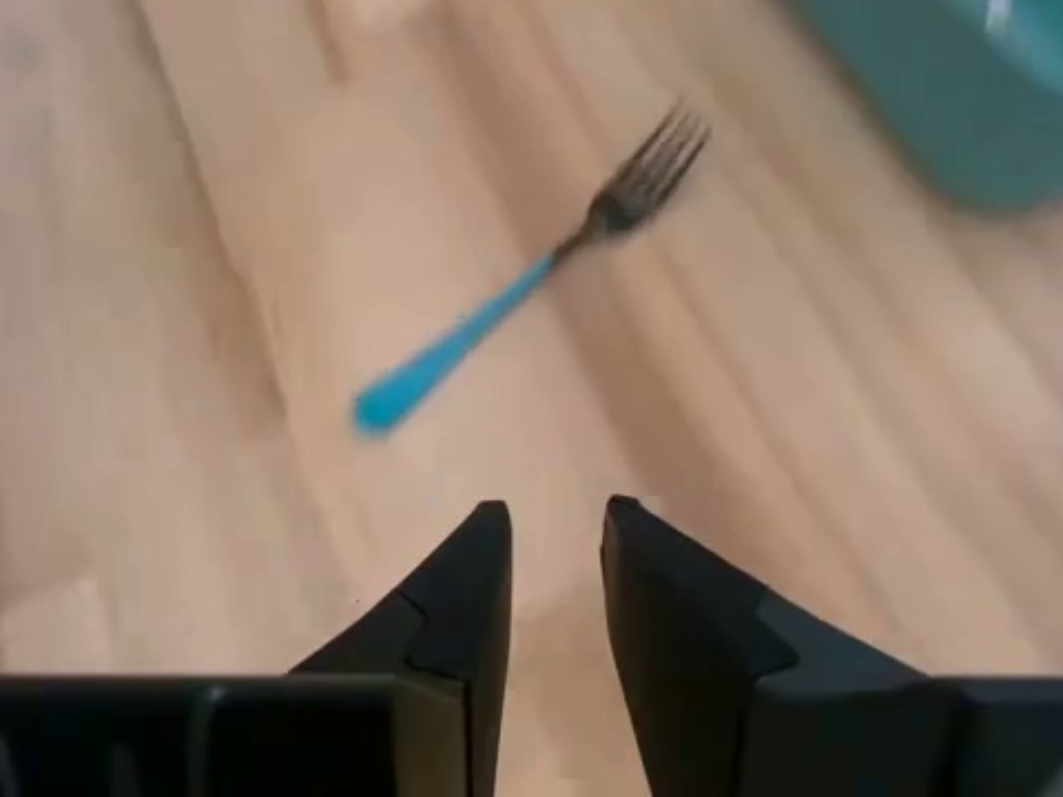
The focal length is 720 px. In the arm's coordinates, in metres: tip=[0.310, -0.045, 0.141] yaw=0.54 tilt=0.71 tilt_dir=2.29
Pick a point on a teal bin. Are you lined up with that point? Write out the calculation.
Teal bin: pixel (1033, 89)
Going straight down, the gripper lands at: (591, 593)
Offset right in the picture ≈ 0.133 m
Offset up in the picture ≈ 0.132 m
Picture right, in the arm's axes = (cos(yaw), sin(yaw)) = (cos(0.54), sin(0.54)) = (0.858, 0.514)
Picture up, in the arm's axes = (-sin(yaw), cos(yaw)) = (-0.514, 0.858)
Move = offset right · picture right + offset up · picture up = 0.133 · (0.858, 0.514) + 0.132 · (-0.514, 0.858) = (0.046, 0.182) m
Goal = tip + move = (0.310, -0.045) + (0.046, 0.182) = (0.356, 0.137) m
Length of the move = √(0.046² + 0.182²) = 0.188 m
Lined up (within 0.02 m)? 0.188 ≥ 0.02, so no
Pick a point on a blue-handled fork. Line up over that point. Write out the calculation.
Blue-handled fork: pixel (455, 346)
Going straight down, the gripper lands at: (591, 593)
Offset right in the picture ≈ -0.048 m
Offset up in the picture ≈ 0.093 m
Picture right, in the arm's axes = (cos(yaw), sin(yaw)) = (cos(0.54), sin(0.54)) = (0.858, 0.514)
Picture up, in the arm's axes = (-sin(yaw), cos(yaw)) = (-0.514, 0.858)
Move = offset right · picture right + offset up · picture up = -0.048 · (0.858, 0.514) + 0.093 · (-0.514, 0.858) = (-0.089, 0.055) m
Goal = tip + move = (0.310, -0.045) + (-0.089, 0.055) = (0.221, 0.010) m
Length of the move = √((-0.089)² + 0.055²) = 0.105 m
Lined up already (within 0.02 m)? 0.105 ≥ 0.02, so no
